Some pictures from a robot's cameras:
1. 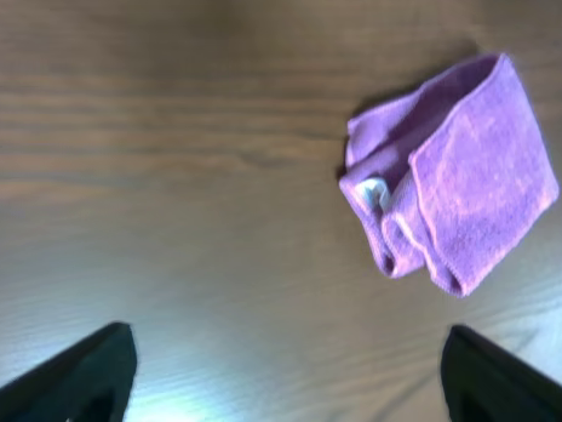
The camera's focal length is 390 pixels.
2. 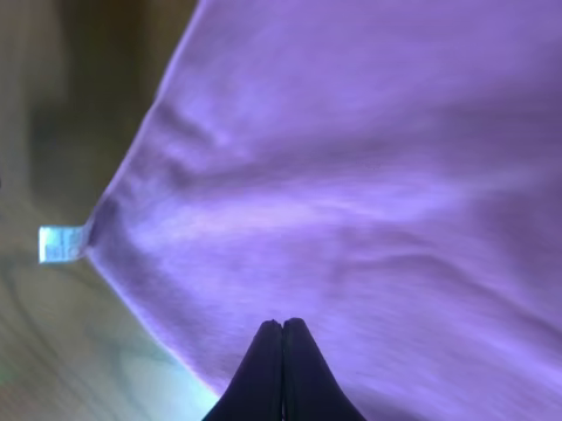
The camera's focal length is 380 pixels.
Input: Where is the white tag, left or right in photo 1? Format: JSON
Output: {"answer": "right"}
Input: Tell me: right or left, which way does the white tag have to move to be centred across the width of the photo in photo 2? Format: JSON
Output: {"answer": "right"}
